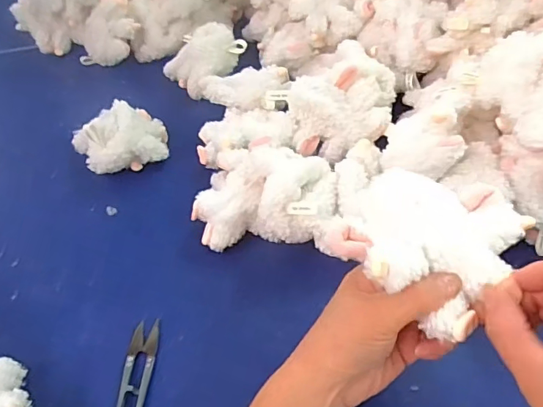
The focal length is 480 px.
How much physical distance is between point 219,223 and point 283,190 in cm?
7.9

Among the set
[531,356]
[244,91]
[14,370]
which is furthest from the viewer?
[244,91]

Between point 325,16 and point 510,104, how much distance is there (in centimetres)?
29.5

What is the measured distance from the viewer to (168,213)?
1.715ft

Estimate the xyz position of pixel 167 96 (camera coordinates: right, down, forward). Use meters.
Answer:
(-0.143, -0.148, 0.662)

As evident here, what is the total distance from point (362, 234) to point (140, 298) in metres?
0.238

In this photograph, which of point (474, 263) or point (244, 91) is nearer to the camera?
point (474, 263)

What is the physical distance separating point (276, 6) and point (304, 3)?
0.087 m

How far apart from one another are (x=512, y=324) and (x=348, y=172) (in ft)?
0.736

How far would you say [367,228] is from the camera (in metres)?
0.333

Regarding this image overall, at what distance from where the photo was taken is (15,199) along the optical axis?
0.550m

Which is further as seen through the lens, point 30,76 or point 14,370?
point 30,76

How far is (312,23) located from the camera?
63.8cm

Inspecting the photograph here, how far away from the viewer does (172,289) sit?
0.461m

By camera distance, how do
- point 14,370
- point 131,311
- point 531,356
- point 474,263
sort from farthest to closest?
point 131,311 > point 14,370 > point 474,263 > point 531,356

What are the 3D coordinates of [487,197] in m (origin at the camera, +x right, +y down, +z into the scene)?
(0.152, -0.004, 0.337)

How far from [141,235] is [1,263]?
141 millimetres

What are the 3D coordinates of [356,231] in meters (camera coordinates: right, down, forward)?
(0.058, 0.019, 0.326)

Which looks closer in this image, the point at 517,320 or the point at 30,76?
the point at 517,320

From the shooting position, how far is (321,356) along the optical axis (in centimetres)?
31.6

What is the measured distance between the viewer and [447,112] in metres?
0.437

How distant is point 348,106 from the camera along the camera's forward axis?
1.734 ft

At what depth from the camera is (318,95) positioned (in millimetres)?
518
